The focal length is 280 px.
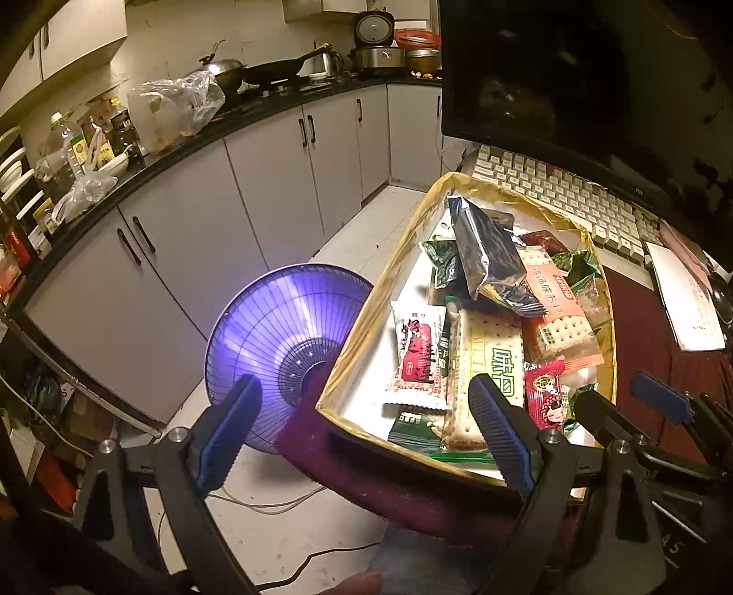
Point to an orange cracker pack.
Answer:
(558, 311)

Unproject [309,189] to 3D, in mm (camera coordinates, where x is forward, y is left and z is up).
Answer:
(1120, 231, 486)

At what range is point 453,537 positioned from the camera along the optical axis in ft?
0.387

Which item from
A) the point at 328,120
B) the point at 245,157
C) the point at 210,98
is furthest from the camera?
the point at 328,120

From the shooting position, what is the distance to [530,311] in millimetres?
160

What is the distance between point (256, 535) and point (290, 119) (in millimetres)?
1412

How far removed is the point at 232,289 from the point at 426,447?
979mm

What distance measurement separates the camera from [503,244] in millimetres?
172

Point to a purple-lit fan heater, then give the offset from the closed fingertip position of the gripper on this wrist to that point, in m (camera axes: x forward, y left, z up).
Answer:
(284, 338), offset (0.378, 0.147, -0.031)

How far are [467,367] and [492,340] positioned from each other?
0.026 metres

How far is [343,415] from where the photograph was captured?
0.551ft

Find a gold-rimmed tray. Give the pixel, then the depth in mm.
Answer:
(366,320), 170 mm

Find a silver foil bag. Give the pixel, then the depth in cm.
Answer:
(485, 247), 15.4 cm

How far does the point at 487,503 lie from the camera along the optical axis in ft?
0.414

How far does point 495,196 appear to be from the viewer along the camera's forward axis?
0.285 metres

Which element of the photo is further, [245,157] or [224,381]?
[245,157]

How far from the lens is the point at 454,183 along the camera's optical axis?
29.0 cm

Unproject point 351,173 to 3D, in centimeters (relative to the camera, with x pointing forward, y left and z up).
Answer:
(133.7, 6.5, 66.3)

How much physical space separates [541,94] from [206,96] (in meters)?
0.788

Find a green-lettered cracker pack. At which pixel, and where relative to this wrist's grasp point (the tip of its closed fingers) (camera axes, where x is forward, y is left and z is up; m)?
(490, 361), offset (0.024, -0.076, 0.000)

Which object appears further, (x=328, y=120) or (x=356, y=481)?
(x=328, y=120)

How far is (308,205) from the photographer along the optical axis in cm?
116.2
